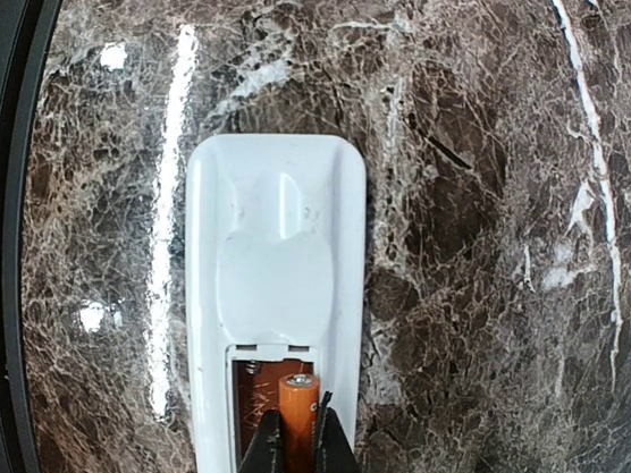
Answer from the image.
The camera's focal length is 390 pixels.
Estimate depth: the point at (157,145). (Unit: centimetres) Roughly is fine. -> 11 centimetres
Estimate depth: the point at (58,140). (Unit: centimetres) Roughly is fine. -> 11 centimetres
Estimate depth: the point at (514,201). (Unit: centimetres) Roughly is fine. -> 12 centimetres
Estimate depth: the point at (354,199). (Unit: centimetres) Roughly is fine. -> 10 centimetres
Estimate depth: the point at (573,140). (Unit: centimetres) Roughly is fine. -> 12 centimetres
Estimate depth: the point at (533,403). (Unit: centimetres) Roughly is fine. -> 13 centimetres
